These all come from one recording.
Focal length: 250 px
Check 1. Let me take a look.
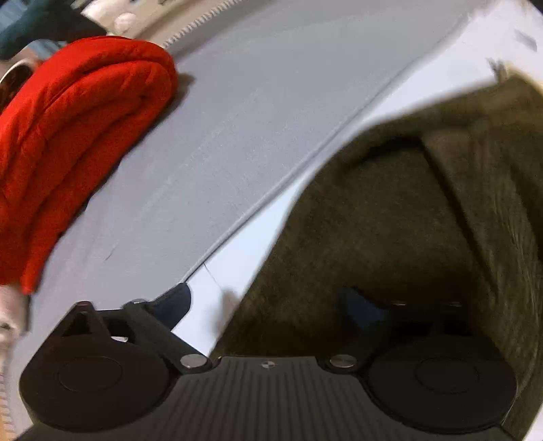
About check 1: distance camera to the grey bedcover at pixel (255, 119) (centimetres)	27.0
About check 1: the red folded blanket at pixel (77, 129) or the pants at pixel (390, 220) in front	pants
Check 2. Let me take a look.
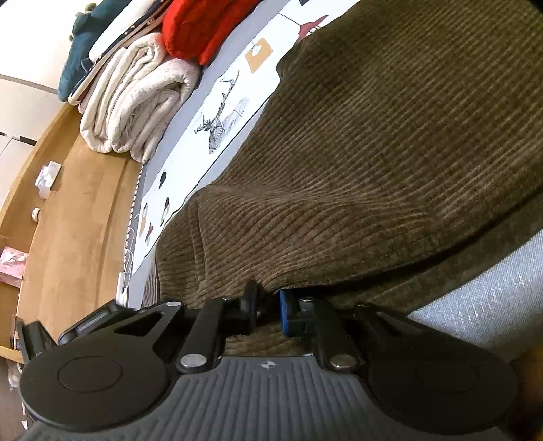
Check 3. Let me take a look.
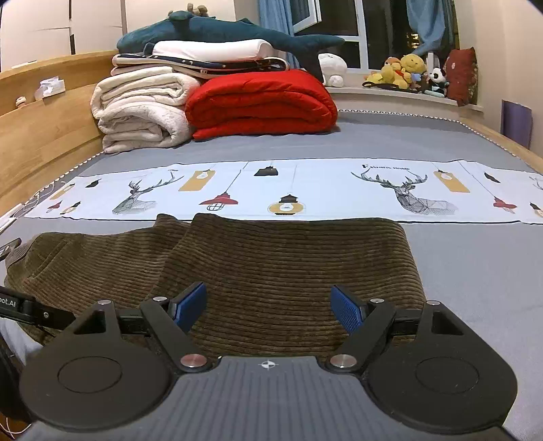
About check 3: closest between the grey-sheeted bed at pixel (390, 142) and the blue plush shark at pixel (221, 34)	grey-sheeted bed
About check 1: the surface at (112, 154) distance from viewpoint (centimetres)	36.4
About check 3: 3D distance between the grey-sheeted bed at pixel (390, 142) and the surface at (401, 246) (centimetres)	63.8
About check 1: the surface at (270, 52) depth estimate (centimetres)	33.7
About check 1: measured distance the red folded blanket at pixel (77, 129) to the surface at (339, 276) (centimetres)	40.5
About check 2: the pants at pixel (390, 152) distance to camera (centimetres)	14.8
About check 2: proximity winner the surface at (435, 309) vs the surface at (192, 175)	surface at (435, 309)
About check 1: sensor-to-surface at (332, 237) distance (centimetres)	16.4
